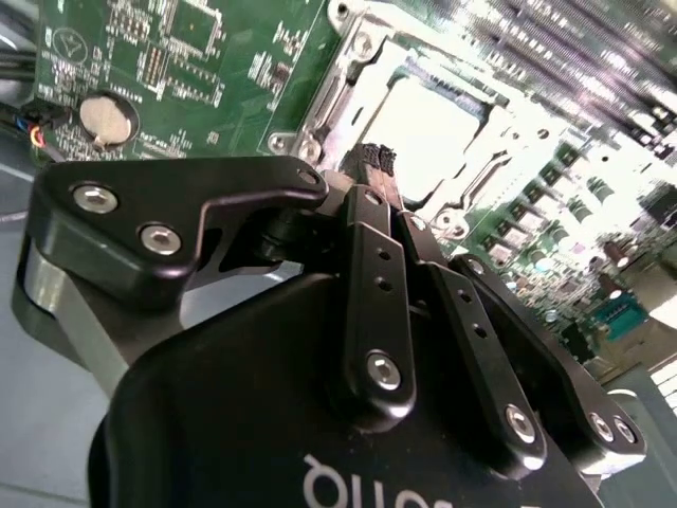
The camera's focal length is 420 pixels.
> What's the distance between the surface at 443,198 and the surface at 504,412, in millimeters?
Somewhere around 124 mm.
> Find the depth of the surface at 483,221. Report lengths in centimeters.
Estimated at 19.9 cm.
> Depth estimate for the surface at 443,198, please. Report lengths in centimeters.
Roughly 18.5 cm from the viewpoint.
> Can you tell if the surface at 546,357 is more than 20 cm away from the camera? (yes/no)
no
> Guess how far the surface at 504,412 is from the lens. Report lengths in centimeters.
I'd estimate 7.4 cm.
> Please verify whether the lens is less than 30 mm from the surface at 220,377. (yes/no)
no
